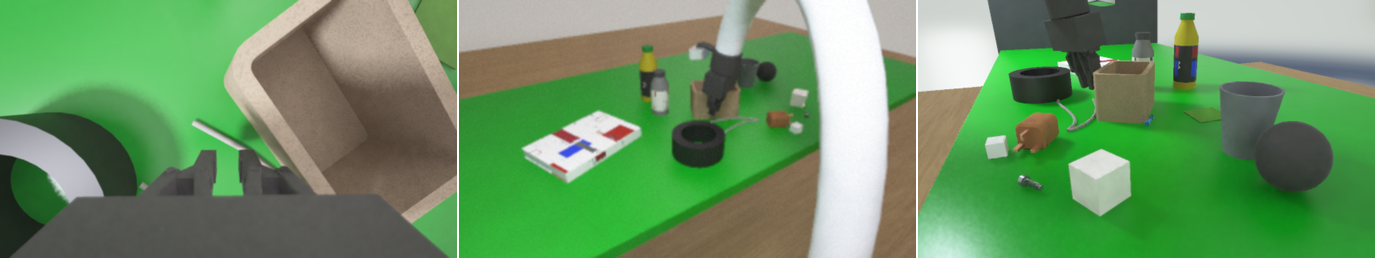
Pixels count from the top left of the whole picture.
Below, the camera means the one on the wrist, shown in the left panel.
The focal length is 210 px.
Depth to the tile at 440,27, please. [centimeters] Depth: 16.8 cm.
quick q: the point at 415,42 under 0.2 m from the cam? yep
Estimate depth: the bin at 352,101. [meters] 0.164 m, roughly.
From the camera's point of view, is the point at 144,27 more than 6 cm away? yep
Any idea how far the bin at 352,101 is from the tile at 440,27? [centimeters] My estimate is 9.4 cm.
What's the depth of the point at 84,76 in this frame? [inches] It's roughly 6.1 in from the lens.
